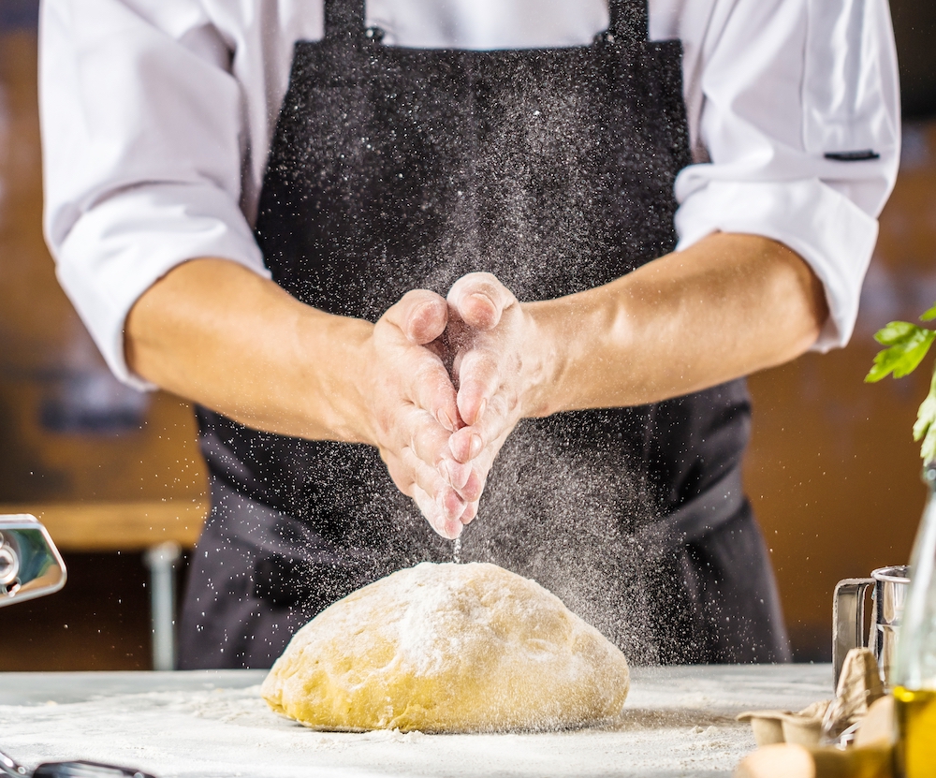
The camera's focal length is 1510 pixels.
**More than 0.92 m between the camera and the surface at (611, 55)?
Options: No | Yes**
Yes

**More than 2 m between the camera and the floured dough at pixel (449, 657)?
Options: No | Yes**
No

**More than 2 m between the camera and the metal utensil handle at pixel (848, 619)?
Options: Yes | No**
No

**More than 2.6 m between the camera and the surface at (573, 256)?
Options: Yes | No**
No

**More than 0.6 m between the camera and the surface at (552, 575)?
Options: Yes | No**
Yes

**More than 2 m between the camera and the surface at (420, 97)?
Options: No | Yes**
No

